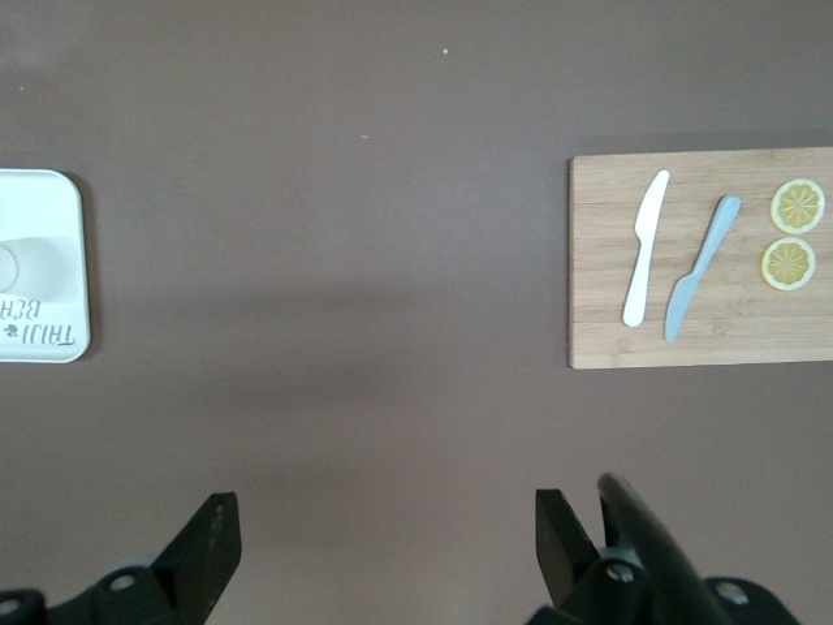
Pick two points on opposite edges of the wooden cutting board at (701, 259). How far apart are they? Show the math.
Physical span ≈ 23.7 cm
Edges: (698, 153), (704, 364)
Span in the image = √((704 - 698)² + (364 - 153)²) = 211 px
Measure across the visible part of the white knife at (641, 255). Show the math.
Physical span ≈ 17.0 cm
Edges: (629, 326), (657, 173)
Span in the image = √((657 - 629)² + (326 - 173)²) = 156 px
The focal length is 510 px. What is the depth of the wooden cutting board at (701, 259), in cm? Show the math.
Distance = focal length · physical span / span in the image = 510 · 23.7 / 211 = 57.3 cm
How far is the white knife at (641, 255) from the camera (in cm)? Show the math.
Distance = focal length · physical span / span in the image = 510 · 17.0 / 156 = 55.6 cm
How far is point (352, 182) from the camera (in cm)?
56.5
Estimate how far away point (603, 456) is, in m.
0.606
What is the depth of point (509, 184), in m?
0.564
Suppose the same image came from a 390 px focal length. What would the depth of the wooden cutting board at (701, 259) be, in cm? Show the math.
Distance = focal length · physical span / span in the image = 390 · 23.7 / 211 = 43.8 cm
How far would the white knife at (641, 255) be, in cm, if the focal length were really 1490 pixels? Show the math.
Distance = focal length · physical span / span in the image = 1490 · 17.0 / 156 = 162.4 cm
